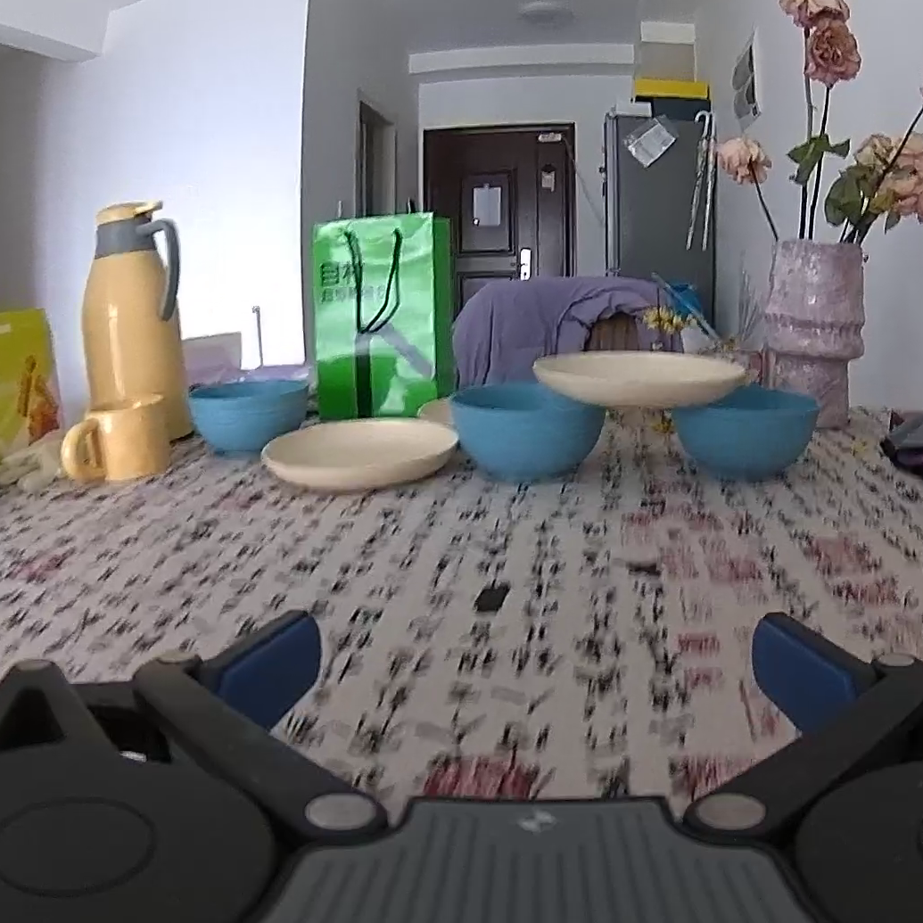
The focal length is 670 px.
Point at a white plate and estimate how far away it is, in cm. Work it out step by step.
Location: (573, 383)
Edges: (539, 380), (745, 380)
Size in the image = 745 - 539 = 206 px
Actual size ≈ 17.8 cm
Distance = focal length · actual size / size in the image = 670 · 17.8 / 206 = 57.9 cm
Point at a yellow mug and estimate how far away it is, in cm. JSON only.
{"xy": [118, 442], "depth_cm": 59.1}
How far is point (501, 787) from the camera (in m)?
0.229
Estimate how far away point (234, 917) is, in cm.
3.9
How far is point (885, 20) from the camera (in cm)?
103.7
